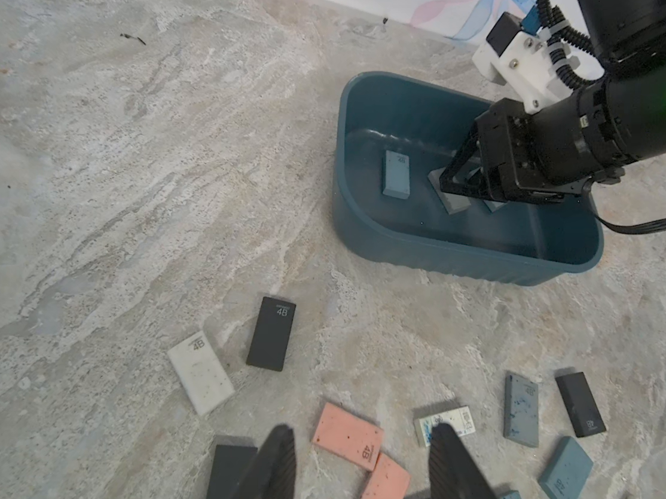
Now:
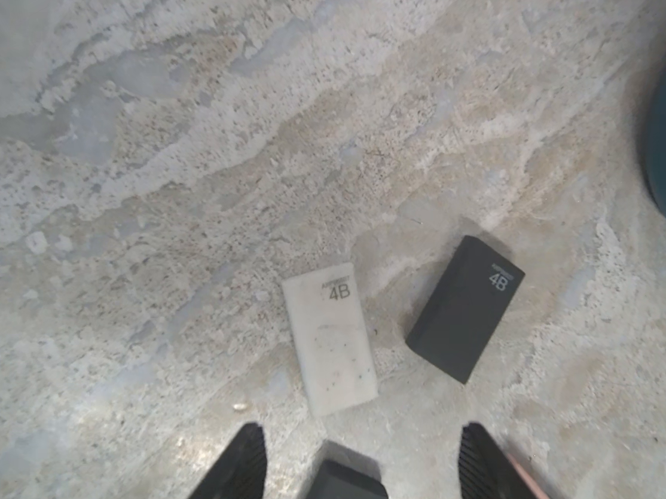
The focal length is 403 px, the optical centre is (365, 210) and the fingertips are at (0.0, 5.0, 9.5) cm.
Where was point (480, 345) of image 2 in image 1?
[284, 347]
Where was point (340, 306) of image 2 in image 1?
[201, 352]
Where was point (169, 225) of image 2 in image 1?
[99, 349]
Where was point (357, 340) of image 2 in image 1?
[215, 365]
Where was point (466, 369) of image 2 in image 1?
[280, 362]
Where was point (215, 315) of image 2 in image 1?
[133, 387]
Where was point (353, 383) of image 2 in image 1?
[218, 388]
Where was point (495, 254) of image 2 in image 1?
[277, 300]
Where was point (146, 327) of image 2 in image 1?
[93, 407]
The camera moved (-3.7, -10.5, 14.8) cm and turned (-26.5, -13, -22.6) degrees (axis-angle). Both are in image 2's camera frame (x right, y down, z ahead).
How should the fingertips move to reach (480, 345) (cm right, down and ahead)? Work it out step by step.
In image 1: (284, 347)
Lens distortion: small
Without the rotation = (284, 347) rotated by (26.5, 13, 22.6) degrees = (369, 137)
Disparity in y = 137 - 345 = -208 px
Pixels from centre = 137 - 210 = -73 px
Depth = (focal length * move down - pixels from centre * move ahead) / disparity = (403 * (-10.5) - (-73) * 14.8) / (-208) = (-4231.5 - (-1080.4)) / (-208) = -3151.1 / (-208) = 15.1 cm
Right of the camera: about 4.3 cm
Down from the camera: about 4.7 cm
Offset = (right, down, depth) - fingertips = (4.3, 4.7, 15.1) - (0.0, 5.0, 9.5) = (4.3, -0.3, 5.6) cm
Between the fingers? no
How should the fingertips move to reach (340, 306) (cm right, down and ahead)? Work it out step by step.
In image 1: (201, 352)
Lens distortion: small
Without the rotation = (201, 352) rotated by (26.5, 13, 22.6) degrees = (299, 111)
Disparity in y = 111 - 306 = -195 px
Pixels from centre = 111 - 210 = -99 px
Depth = (focal length * move down - pixels from centre * move ahead) / disparity = (403 * (-10.5) - (-99) * 14.8) / (-195) = (-4231.5 - (-1465.2)) / (-195) = -2766.3 / (-195) = 14.2 cm
Right of the camera: about -0.9 cm
Down from the camera: about 3.2 cm
Offset = (right, down, depth) - fingertips = (-0.9, 3.2, 14.2) - (0.0, 5.0, 9.5) = (-0.9, -1.8, 4.7) cm
Between the fingers? no
